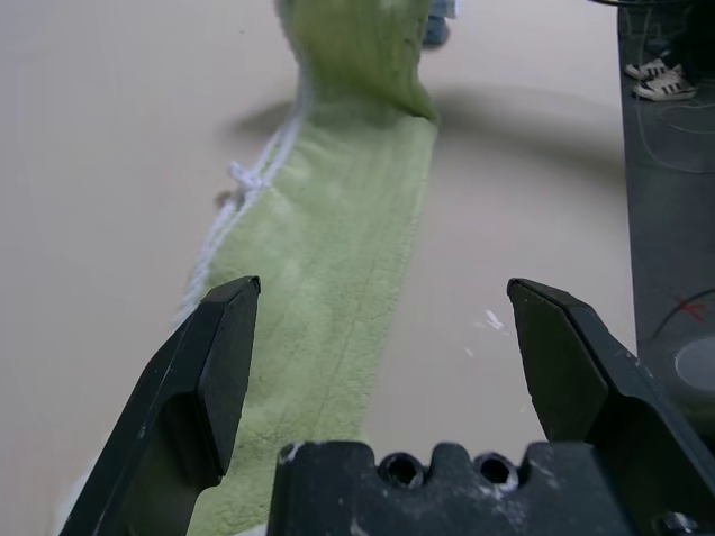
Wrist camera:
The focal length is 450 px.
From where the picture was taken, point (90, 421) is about 8 in away.
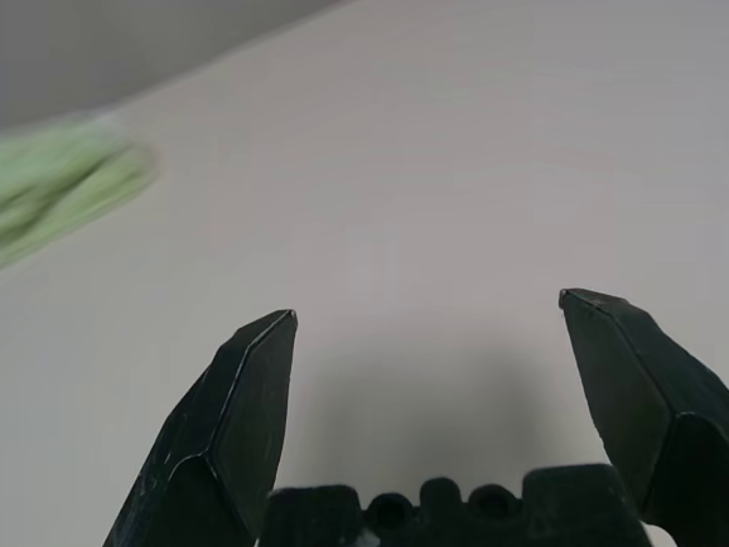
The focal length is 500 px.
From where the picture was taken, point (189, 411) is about 3 in away.
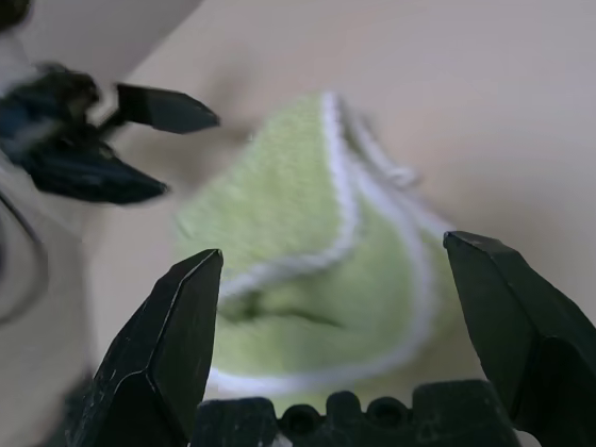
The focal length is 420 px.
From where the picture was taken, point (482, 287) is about 4 in away.
